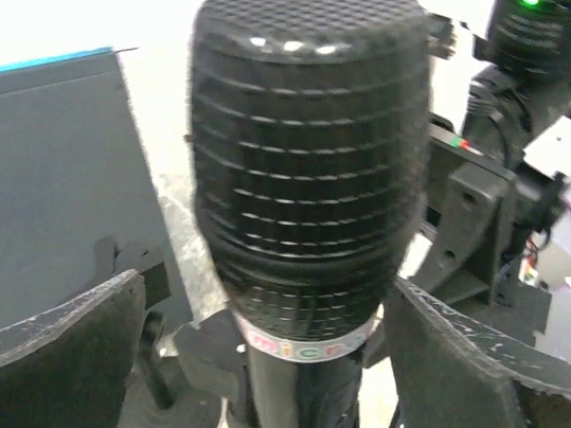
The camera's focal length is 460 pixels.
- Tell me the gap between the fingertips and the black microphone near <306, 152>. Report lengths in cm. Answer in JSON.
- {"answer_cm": 7.7}
